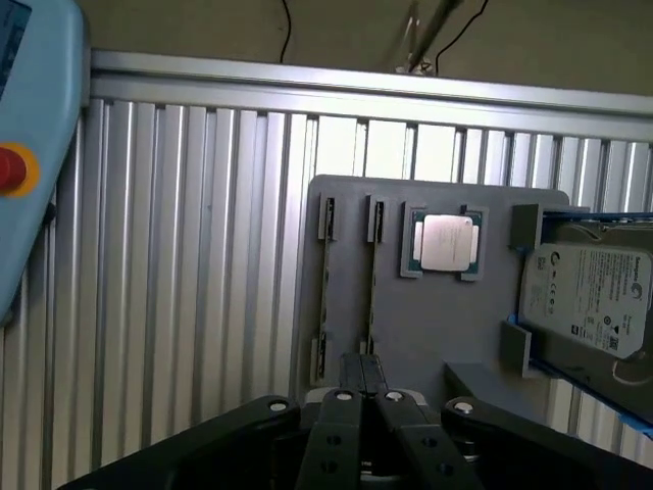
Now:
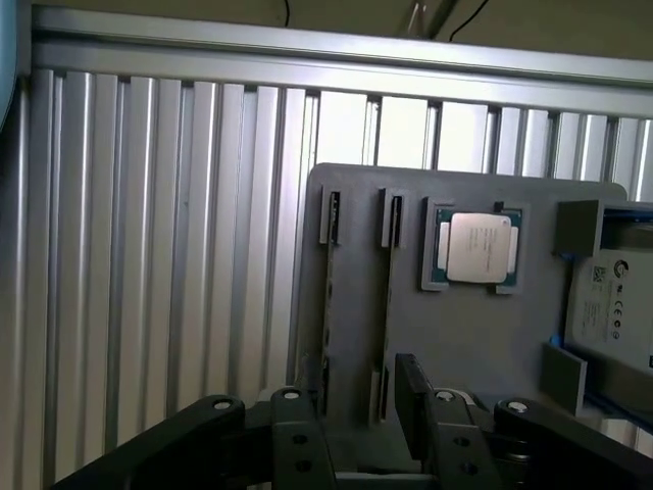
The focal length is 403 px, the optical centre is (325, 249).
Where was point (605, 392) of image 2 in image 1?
[546, 357]
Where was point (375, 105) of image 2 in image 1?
[364, 126]
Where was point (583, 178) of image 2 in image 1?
[534, 185]
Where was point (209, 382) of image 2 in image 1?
[228, 353]
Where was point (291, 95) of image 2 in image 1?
[295, 119]
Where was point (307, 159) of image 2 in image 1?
[308, 171]
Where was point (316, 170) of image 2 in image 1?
[315, 180]
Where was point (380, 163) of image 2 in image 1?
[367, 174]
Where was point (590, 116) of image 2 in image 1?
[539, 135]
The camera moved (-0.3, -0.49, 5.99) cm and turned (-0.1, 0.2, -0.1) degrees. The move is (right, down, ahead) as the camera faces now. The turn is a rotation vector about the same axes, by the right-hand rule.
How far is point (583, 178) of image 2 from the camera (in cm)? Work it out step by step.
Same point in image 1: (534, 185)
Lens distortion: small
With the camera's turn undone = (534, 185) rotated by (0.1, -0.2, 0.1) degrees = (532, 185)
Disparity in x = 532 - 583 = -51 px
Pixels from centre = 532 - 325 = 207 px
Depth = (focal length × move right - pixels from centre × move ahead) / disparity = (403 × (-0.3) - 207 × 5.99) / (-51) = (-120.9 - 1239.93) / (-51) = -1360.83 / (-51) = 26.7 cm
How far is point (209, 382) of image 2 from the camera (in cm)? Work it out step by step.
Same point in image 1: (228, 353)
Lens distortion: small
With the camera's turn undone = (228, 353) rotated by (0.1, -0.2, 0.1) degrees = (226, 352)
Disparity in y = 352 - 382 = -30 px
Pixels from centre = 352 - 249 = 103 px
Depth = (focal length × move down - pixels from centre × move ahead) / disparity = (403 × (-0.49) - 103 × 5.99) / (-30) = (-197.47 - 616.97) / (-30) = -814.44 / (-30) = 27.1 cm
